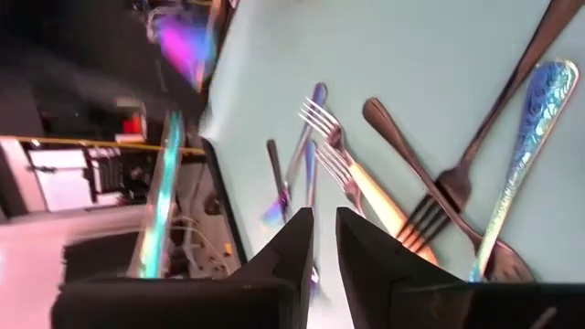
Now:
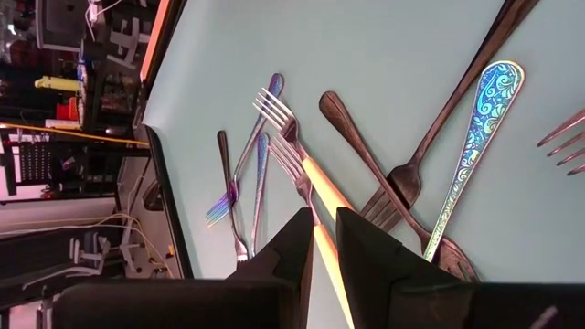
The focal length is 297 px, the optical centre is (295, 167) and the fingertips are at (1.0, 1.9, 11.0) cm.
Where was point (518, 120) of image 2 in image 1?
[574, 120]
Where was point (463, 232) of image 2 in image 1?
[519, 236]
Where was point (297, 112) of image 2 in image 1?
[342, 120]
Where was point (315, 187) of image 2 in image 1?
[363, 192]
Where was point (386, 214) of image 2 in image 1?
[435, 218]
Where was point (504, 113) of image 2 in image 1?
[557, 114]
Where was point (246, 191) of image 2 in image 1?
[297, 196]
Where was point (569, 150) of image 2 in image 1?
out of view
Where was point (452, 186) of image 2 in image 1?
[504, 190]
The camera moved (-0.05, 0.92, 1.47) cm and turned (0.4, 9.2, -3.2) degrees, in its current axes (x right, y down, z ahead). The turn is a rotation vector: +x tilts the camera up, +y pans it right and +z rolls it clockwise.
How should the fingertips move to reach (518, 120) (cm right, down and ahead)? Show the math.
Same point in image 1: (574, 120)
Lens distortion: small
Without the rotation = (574, 120) rotated by (-0.4, -9.2, 3.2) degrees = (497, 140)
Disparity in x = 497 - 518 = -21 px
Pixels from centre = 497 - 295 = 202 px
Depth = (focal length · move right - pixels from centre · move ahead) / disparity = (297 · (-0.05) - 202 · 1.47) / (-21) = (-14.85 - 296.94) / (-21) = -311.79 / (-21) = 14.8 cm
Right of the camera ≈ 11.3 cm
Down from the camera ≈ -2.4 cm
Offset = (right, down, depth) - fingertips = (11.3, -2.4, 14.8) - (1.0, 1.9, 11.0) = (10.3, -4.3, 3.8) cm
If I closed now, would that point be between the fingertips? no
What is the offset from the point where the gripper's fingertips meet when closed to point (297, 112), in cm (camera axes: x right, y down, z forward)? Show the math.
Same point in image 1: (342, 120)
Lens distortion: small
Without the rotation = (342, 120) rotated by (-0.4, -9.2, 3.2) degrees = (296, 124)
Disparity in y = 124 - 112 = 12 px
Pixels from centre = 124 - 167 = -43 px
Depth = (focal length · move down - pixels from centre · move ahead) / disparity = (297 · 0.92 - (-43) · 1.47) / 12 = (273.24 - (-63.21)) / 12 = 336.45 / 12 = 28.0 cm
Right of the camera = (x - centre x) · depth / focal length = (297 - 295) · 28.0 / 297 = 0.2 cm
Down from the camera = (y - centre y) · depth / focal length = (112 - 167) · 28.0 / 297 = -5.2 cm
Offset = (right, down, depth) - fingertips = (0.2, -5.2, 28.0) - (1.0, 1.9, 11.0) = (-0.8, -7.1, 17.0) cm
If I closed now, would that point be between the fingertips? no
